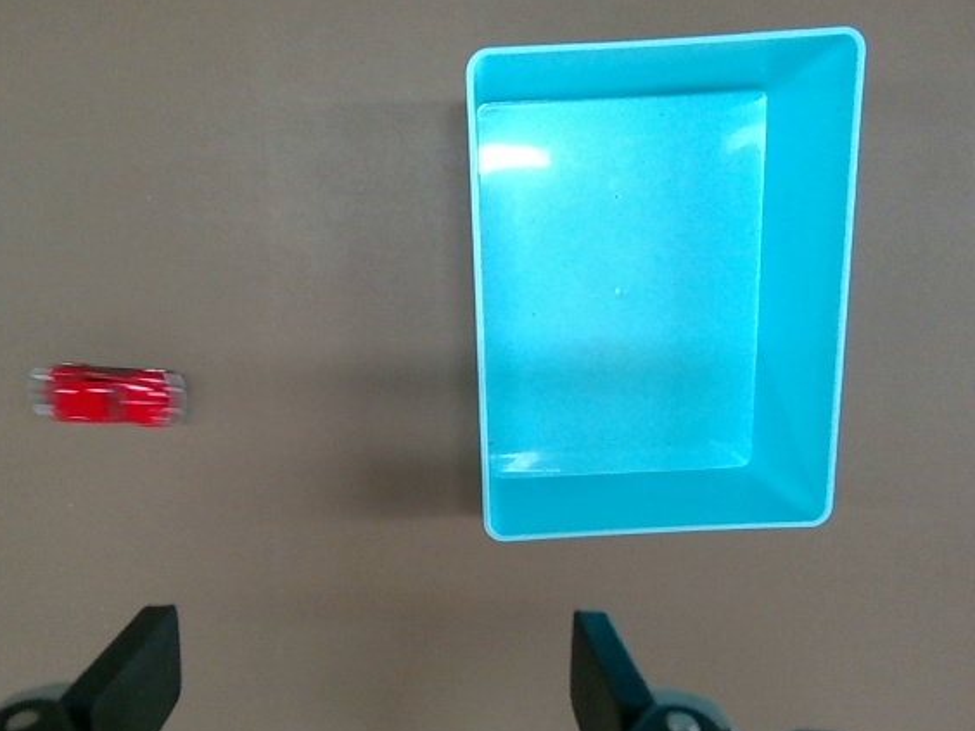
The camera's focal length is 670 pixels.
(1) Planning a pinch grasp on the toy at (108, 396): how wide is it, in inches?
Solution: 1.9
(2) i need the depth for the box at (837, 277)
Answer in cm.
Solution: 43.2
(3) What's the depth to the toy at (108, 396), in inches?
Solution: 20.8
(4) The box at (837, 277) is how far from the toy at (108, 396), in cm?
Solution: 53.5
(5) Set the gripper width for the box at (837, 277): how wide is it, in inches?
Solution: 10.0
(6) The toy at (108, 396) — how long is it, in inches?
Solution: 5.1
